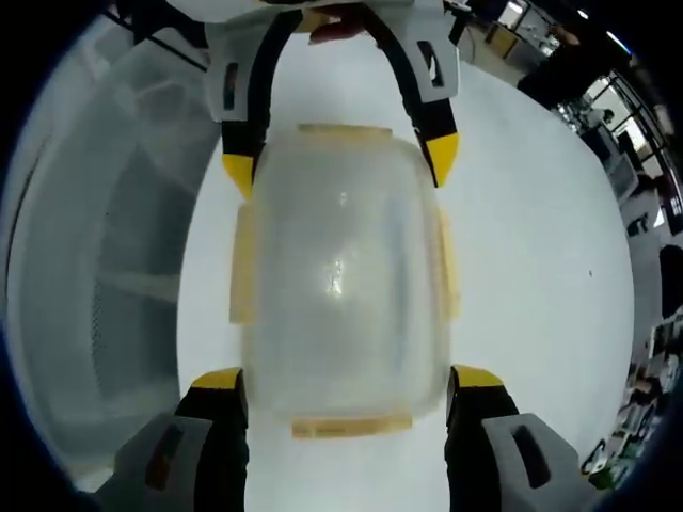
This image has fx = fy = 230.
From the lens, the surface at column 258, row 150 is about 0.119m away.
From the lens, the surface at column 517, row 395 is about 0.166m away.
From the lens, the surface at column 212, row 225 is about 0.178m away.
From the lens, the surface at column 434, row 179 is about 0.126m away.
